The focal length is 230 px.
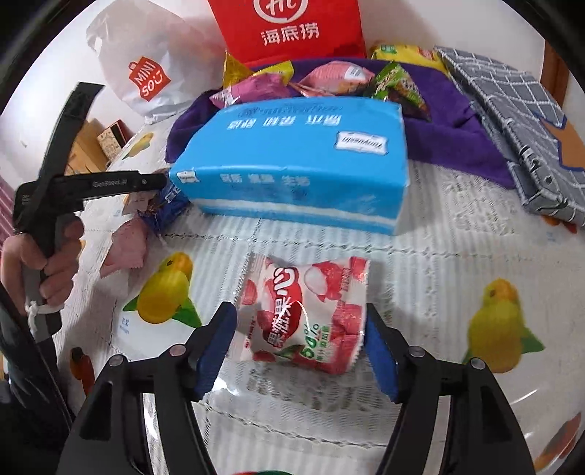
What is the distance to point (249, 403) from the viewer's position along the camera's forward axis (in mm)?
104

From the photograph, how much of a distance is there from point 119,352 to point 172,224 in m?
0.129

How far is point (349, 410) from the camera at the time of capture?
0.094 metres

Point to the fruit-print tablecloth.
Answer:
(438,277)

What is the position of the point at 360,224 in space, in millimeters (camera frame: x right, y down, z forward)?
(39, -15, 135)

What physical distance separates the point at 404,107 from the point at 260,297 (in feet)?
0.720

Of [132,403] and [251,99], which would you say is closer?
[132,403]

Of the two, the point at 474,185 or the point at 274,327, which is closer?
the point at 274,327

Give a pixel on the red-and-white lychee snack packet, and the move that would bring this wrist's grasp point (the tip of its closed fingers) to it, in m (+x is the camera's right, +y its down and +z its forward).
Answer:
(305, 314), offset (0.003, -0.004, -0.022)

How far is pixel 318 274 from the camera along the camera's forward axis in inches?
4.49

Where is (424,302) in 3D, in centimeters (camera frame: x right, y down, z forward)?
(7.5, 3.2, 11.5)

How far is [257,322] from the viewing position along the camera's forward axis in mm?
115

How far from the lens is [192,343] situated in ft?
0.253

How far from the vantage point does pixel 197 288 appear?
0.150 m

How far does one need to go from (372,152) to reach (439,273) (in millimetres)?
85

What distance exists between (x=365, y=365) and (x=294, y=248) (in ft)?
0.282

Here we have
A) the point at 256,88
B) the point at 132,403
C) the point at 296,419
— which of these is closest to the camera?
the point at 132,403

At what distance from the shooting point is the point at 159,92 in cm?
29.5

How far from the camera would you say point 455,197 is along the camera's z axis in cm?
14.3

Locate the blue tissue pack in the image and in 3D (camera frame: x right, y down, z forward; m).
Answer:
[292,164], at (-0.002, -0.043, 0.109)

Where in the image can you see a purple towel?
(453, 124)
